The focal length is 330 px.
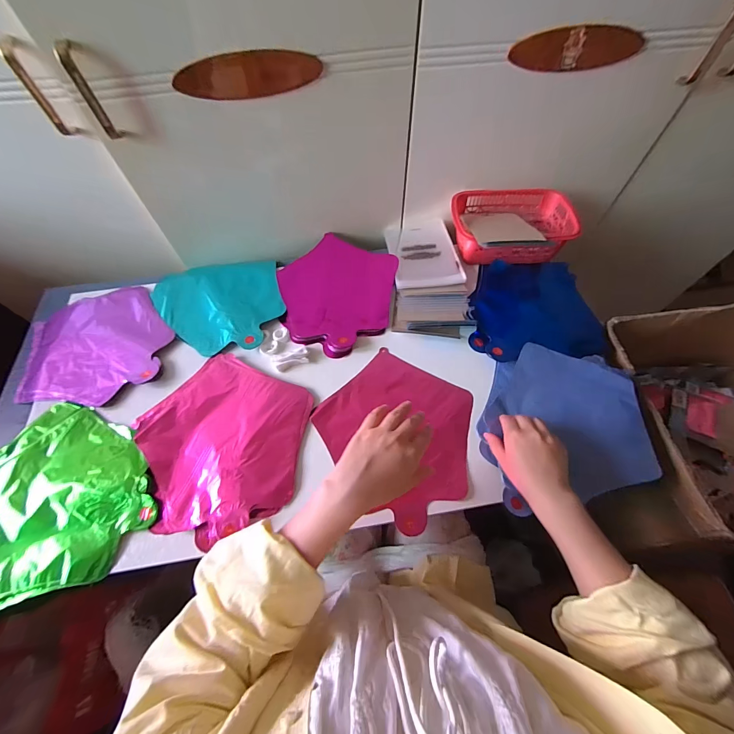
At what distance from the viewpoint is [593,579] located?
34.6 centimetres

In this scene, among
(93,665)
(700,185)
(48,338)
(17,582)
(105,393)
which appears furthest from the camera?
(700,185)

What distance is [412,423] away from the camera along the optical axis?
387 millimetres

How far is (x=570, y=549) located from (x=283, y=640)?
308 millimetres

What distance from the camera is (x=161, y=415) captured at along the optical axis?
0.507 m

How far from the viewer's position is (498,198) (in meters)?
0.662

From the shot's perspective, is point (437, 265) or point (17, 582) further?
point (437, 265)

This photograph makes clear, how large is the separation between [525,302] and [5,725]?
4.365ft

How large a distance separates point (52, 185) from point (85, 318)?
60.4 cm

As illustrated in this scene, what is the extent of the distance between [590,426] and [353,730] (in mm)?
468

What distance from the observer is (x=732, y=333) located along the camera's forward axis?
2.308 feet

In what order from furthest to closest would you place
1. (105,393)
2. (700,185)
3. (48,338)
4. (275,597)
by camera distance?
(700,185) → (48,338) → (105,393) → (275,597)

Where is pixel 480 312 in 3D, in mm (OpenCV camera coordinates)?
(202, -97, 592)

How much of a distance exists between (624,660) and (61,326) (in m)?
0.913

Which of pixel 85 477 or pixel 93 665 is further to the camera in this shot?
pixel 93 665

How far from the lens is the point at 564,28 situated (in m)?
0.458

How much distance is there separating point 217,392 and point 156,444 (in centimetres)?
10.9

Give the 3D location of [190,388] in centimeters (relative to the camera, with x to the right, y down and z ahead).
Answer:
(-28.2, 3.4, 53.0)

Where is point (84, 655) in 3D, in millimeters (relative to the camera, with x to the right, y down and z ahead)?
(-620, 635, 731)

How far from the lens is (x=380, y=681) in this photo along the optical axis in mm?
249

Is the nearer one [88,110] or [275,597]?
[275,597]

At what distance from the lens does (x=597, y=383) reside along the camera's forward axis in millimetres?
520

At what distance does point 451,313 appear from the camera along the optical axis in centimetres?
58.4
